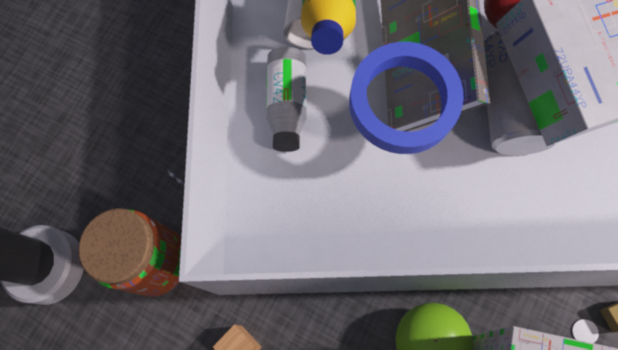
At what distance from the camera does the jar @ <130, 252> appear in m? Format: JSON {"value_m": 0.538}
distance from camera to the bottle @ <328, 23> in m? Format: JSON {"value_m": 0.523}
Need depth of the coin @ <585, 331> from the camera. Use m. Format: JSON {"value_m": 0.556}
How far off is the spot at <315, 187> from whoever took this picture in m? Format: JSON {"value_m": 0.637}
